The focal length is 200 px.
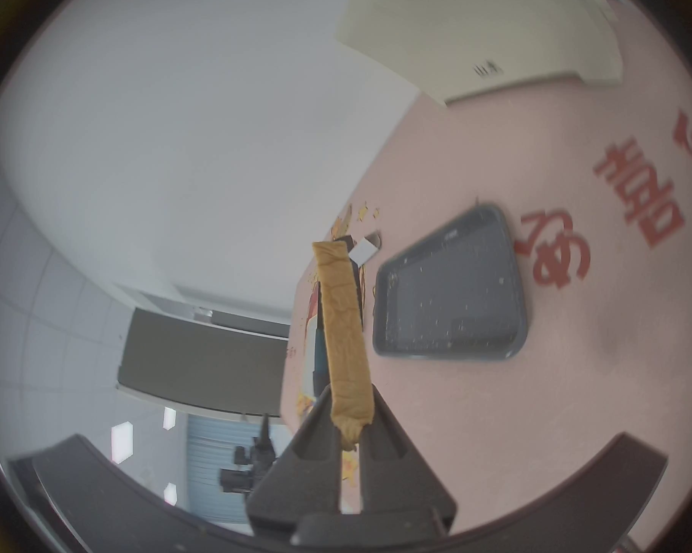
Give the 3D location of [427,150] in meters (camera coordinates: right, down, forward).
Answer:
(0.102, -0.161, 0.215)

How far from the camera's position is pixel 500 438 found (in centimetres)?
7.5

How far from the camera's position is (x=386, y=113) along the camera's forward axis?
293 mm

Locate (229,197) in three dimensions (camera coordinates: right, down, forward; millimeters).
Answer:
(-323, -220, 485)

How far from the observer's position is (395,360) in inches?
7.30

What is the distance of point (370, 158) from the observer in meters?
0.38

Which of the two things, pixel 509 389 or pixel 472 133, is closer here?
pixel 509 389

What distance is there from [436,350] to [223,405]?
1.21 m

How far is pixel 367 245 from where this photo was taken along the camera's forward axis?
27.6 centimetres

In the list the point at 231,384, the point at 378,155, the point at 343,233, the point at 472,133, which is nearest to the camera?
the point at 472,133

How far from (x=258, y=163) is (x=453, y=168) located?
1.347ft

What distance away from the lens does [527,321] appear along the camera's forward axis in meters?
0.09

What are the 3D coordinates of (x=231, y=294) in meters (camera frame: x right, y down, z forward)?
(-0.715, 0.112, 1.141)

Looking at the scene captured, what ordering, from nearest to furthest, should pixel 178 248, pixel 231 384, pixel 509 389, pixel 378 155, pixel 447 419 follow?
pixel 509 389 → pixel 447 419 → pixel 378 155 → pixel 178 248 → pixel 231 384

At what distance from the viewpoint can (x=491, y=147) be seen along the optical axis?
130 millimetres

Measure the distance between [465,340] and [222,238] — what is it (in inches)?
30.43

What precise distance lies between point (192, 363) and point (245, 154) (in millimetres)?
1103

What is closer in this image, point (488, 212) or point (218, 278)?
point (488, 212)

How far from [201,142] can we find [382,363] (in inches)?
21.77

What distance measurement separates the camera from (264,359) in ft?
3.56

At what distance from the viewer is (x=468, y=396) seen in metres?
0.11

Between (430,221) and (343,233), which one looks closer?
(430,221)

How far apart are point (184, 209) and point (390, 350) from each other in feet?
2.32
